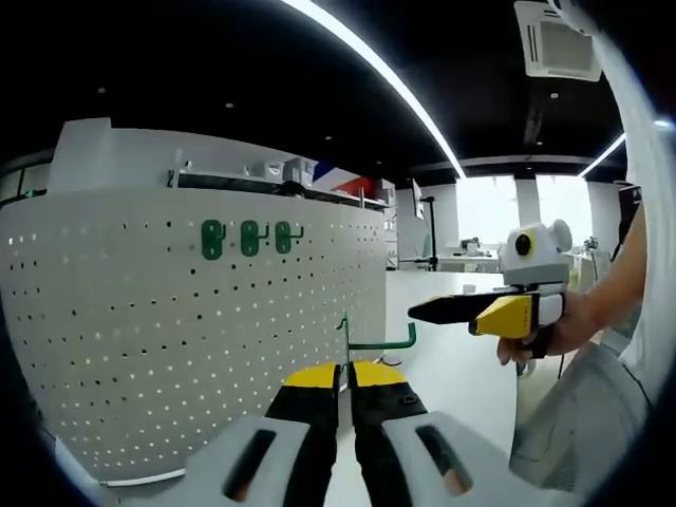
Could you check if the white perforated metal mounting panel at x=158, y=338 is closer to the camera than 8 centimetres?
No
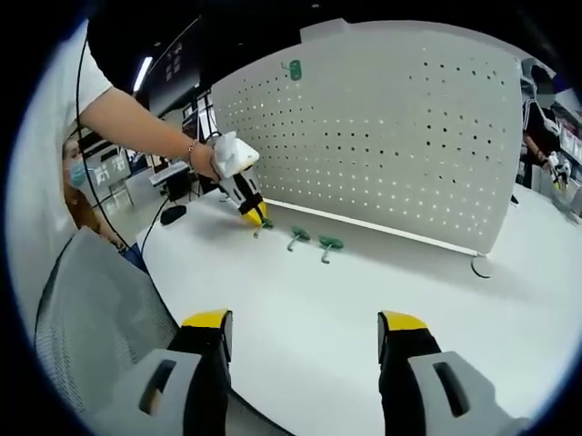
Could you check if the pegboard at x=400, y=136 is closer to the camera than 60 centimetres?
Yes
